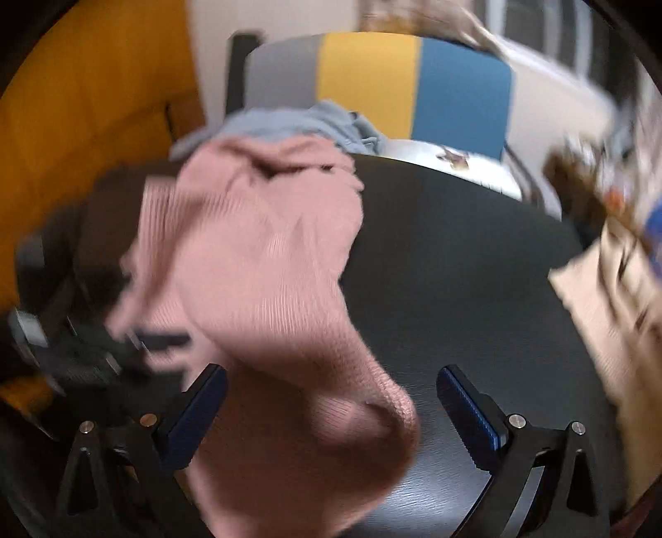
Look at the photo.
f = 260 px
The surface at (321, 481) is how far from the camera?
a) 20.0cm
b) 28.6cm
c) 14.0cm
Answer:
c)
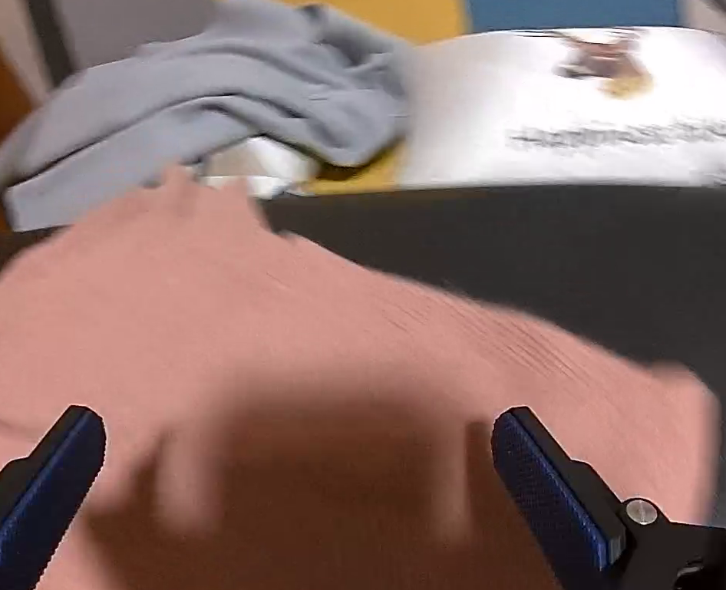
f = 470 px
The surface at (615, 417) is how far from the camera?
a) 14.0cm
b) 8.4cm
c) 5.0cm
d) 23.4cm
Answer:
a)
